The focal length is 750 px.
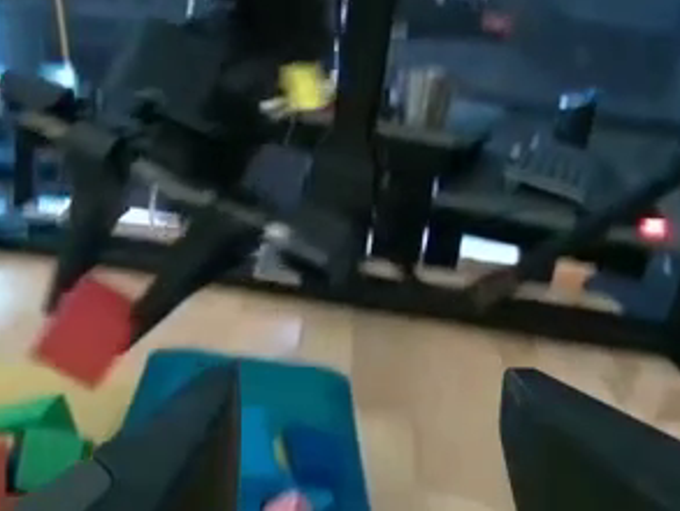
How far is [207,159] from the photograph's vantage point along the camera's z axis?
1.101 ft

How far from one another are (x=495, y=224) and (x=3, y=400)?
75.2 cm

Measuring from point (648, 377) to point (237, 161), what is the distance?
1.750 feet

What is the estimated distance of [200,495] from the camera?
0.079 meters

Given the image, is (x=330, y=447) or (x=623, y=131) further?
(x=623, y=131)

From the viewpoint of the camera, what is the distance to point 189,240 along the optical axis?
333 millimetres

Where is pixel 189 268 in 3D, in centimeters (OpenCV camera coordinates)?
(-6.8, 0.6, 33.4)

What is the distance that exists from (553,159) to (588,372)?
23.92 inches

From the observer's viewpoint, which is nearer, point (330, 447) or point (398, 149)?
point (330, 447)

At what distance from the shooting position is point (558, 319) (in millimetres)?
794

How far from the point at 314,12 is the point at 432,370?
0.378 meters

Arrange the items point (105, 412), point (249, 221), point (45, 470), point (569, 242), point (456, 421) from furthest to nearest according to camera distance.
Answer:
point (569, 242) → point (456, 421) → point (105, 412) → point (45, 470) → point (249, 221)

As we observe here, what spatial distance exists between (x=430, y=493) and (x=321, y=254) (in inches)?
8.68

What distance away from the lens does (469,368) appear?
678mm

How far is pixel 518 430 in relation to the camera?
100mm

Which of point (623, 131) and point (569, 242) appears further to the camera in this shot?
point (623, 131)

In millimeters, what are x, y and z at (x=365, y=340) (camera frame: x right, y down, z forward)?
(22, 79, 702)

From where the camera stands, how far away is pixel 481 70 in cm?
290.9

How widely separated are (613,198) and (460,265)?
1.021ft

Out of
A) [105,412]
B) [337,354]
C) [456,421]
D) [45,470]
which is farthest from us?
[337,354]

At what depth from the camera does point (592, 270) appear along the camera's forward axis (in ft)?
3.313

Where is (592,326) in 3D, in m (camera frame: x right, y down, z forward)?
(0.260, 0.074, 0.796)

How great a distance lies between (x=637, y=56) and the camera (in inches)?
115.17
